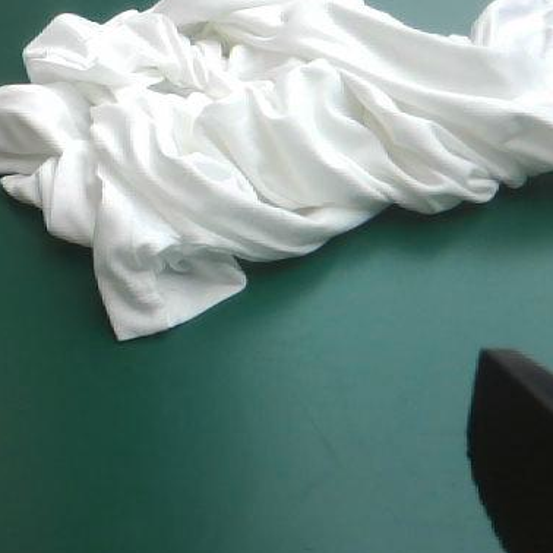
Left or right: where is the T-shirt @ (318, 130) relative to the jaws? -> Right
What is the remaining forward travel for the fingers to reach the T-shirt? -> 22.2 centimetres
